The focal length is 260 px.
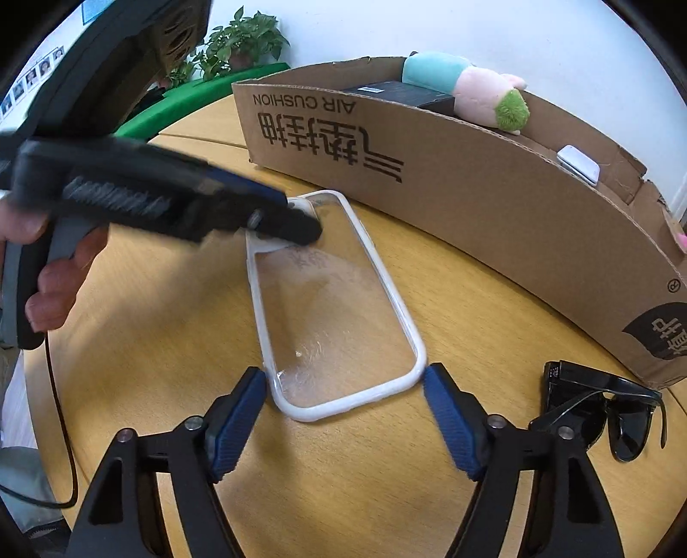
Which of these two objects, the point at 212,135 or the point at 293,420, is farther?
the point at 212,135

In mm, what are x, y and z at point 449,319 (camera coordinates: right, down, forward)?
(57, 11, 134)

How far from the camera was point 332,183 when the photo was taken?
0.18 metres

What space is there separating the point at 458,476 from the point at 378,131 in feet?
0.58

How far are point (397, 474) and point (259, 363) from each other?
8.5 centimetres

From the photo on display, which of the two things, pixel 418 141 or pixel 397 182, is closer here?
pixel 418 141

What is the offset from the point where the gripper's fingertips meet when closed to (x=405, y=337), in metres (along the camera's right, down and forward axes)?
(0.030, -0.017, 0.001)

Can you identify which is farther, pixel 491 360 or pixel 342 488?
pixel 491 360

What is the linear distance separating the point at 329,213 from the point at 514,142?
0.13 m

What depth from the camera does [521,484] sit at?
0.08m

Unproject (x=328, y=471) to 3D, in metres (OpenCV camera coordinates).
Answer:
(-0.007, 0.076, 0.098)

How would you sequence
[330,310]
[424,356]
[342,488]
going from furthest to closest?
[330,310]
[424,356]
[342,488]

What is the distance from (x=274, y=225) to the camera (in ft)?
0.36

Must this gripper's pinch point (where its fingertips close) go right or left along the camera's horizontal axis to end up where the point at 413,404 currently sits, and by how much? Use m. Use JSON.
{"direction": "right", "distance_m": 0.031}

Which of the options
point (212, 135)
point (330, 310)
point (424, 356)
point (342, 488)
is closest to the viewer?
point (342, 488)

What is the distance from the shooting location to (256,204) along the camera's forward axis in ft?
0.31

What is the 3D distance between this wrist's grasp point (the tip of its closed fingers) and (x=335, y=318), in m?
0.03

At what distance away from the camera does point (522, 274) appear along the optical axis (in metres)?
0.13

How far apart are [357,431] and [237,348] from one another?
7.4cm

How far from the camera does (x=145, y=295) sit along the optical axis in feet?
0.51

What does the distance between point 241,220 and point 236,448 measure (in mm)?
83

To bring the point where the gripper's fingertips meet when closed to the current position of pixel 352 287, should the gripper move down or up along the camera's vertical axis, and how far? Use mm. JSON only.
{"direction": "up", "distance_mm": 42}

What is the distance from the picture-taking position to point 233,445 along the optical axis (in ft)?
0.24

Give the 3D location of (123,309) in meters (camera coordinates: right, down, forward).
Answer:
(-0.166, 0.008, 0.149)

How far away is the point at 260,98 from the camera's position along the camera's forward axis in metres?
0.15

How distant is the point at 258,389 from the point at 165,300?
10.6 cm

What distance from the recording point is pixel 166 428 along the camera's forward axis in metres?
0.11
